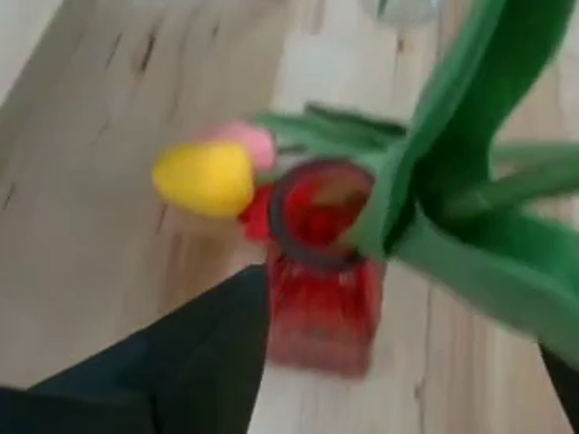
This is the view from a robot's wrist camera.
Between the point at (434, 5) and the point at (233, 400), the one closer to the camera is the point at (233, 400).
The camera sees the point at (84, 306) at a depth of 262 millimetres.
Seen from the camera, the point at (33, 157) lies at a depth of 301 millimetres.
Of the point at (320, 245) and the point at (124, 363), the one with the larger depth is the point at (320, 245).
